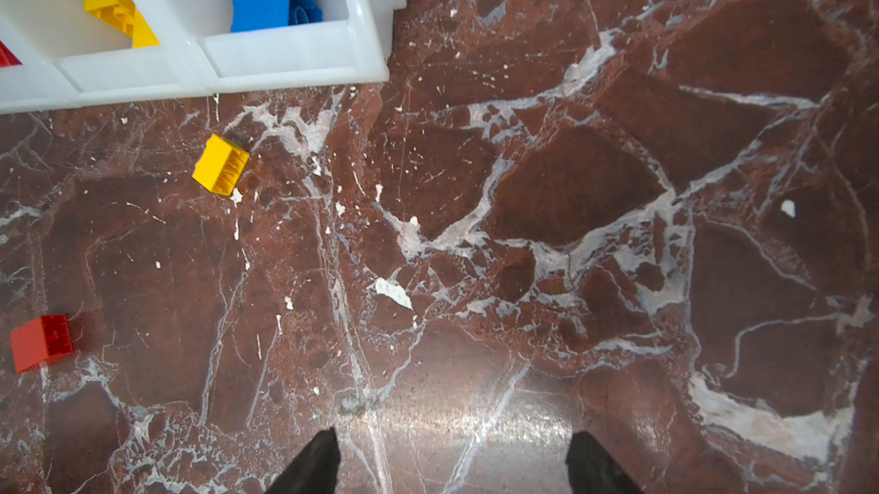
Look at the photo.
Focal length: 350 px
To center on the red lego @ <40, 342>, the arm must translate left.
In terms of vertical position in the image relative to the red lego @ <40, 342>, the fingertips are further down.
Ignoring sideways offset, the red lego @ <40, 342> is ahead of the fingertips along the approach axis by 0.15 metres.
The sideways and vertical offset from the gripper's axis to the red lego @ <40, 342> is 0.31 metres to the left and 0.09 metres down.
